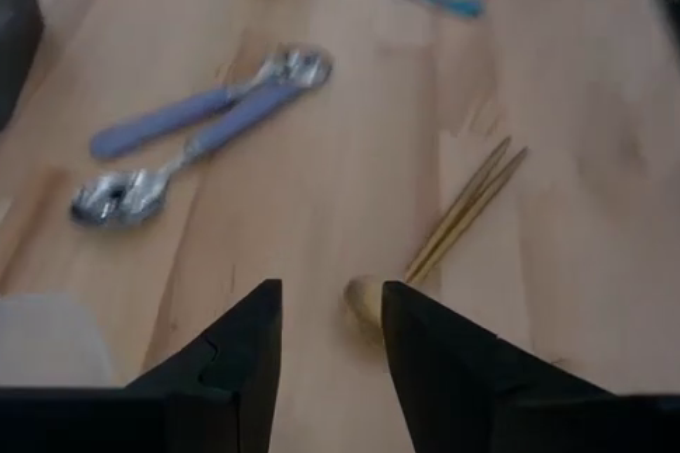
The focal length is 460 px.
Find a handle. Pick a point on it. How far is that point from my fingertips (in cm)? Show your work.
Where the fingertips would meet: pixel (338, 305), depth: about 11.0 cm
Handle: pixel (117, 139), depth: about 25.9 cm
Ahead = object depth - fingertip depth = 25.9 - 11.0 = 14.9 cm
Right of the fingertips: about -11.3 cm
Down from the fingertips: about -6.9 cm
Distance = sqrt(ahead^2 + right^2 + down^2) = sqrt(14.9^2 + (-11.3)^2 + (-6.9)^2) = 19.9 cm
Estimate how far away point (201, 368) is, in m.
0.06
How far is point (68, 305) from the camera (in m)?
0.22
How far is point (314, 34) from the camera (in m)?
0.33
